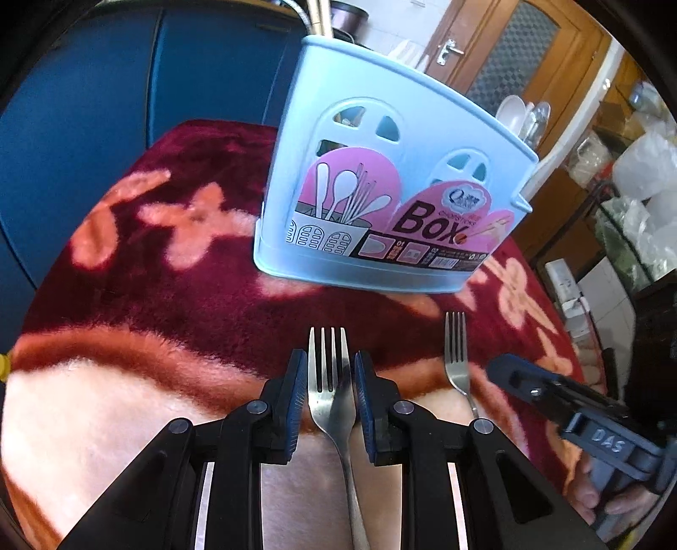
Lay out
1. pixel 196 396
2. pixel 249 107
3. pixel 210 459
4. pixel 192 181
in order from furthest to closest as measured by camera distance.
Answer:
1. pixel 249 107
2. pixel 192 181
3. pixel 196 396
4. pixel 210 459

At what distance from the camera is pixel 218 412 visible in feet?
0.325

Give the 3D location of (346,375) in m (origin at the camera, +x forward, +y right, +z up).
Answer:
(0.127, 0.006, -0.043)

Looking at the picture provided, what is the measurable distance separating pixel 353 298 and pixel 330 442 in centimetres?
9.4

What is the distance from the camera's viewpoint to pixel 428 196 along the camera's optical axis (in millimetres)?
123

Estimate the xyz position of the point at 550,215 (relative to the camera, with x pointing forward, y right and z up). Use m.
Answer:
(0.877, 1.022, 0.352)

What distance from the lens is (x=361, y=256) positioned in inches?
6.39

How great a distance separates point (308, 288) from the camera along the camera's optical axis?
0.167 m

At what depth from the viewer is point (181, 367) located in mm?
104

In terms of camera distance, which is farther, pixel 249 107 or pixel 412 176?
pixel 249 107

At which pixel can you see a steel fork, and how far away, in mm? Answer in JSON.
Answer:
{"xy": [333, 409], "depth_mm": 117}

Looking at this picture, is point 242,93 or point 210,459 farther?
point 242,93

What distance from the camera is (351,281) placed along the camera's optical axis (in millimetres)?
180

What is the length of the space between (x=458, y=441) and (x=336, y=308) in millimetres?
112

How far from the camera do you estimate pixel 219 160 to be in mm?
231

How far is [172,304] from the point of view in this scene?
0.124m

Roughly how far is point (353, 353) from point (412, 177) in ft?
0.330

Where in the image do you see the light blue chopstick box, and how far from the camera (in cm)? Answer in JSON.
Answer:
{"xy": [381, 199], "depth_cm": 12.8}

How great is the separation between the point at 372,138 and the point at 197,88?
626 mm
